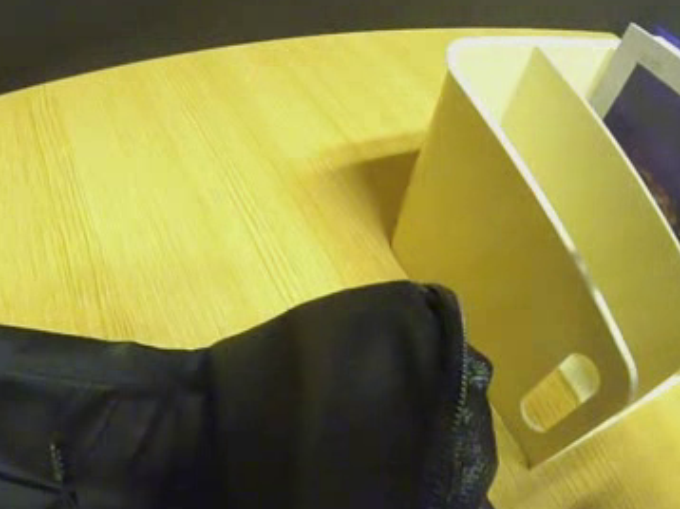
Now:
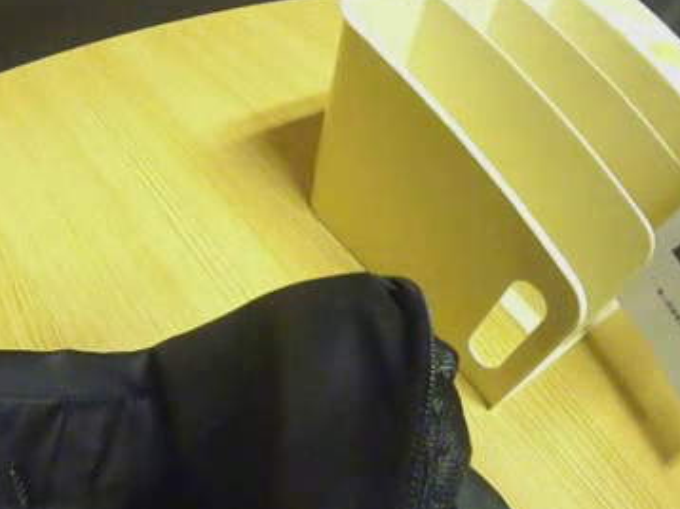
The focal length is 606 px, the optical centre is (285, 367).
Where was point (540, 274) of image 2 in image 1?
[598, 349]
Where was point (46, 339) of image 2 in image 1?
[115, 331]
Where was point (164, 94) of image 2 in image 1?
[267, 112]
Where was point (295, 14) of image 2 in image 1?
[404, 47]
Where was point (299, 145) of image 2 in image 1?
[389, 181]
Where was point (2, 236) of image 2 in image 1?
[89, 232]
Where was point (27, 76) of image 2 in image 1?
[136, 76]
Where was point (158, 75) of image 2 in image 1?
[264, 92]
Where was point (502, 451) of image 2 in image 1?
out of view
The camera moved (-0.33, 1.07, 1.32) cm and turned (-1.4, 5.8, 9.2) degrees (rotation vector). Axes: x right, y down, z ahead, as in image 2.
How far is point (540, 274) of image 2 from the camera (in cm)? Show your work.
Same point in image 1: (598, 349)
Lens distortion: too large to triangulate
Depth by eye ≈ 28.0 cm
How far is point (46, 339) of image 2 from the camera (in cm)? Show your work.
Same point in image 1: (115, 331)
Lens distortion: too large to triangulate
Depth by eye ≈ 37.6 cm
